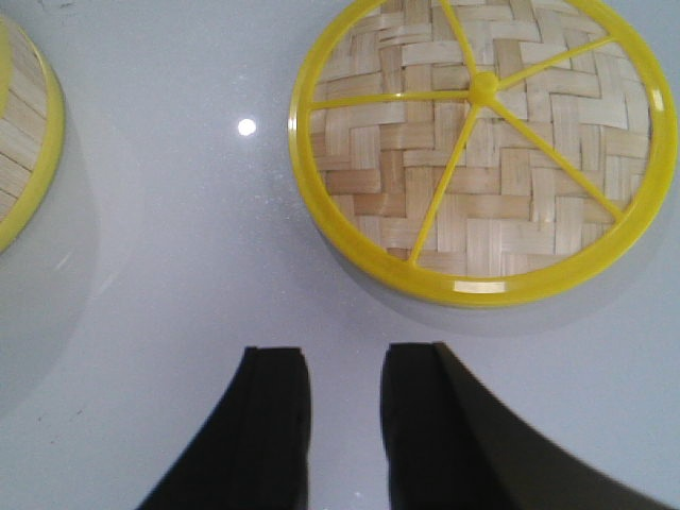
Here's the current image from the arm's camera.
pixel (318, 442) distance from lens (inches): 11.0
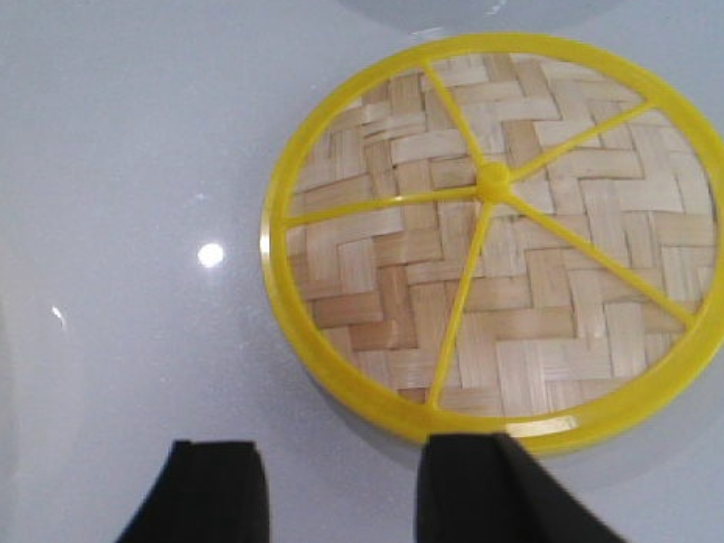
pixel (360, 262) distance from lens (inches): 13.6
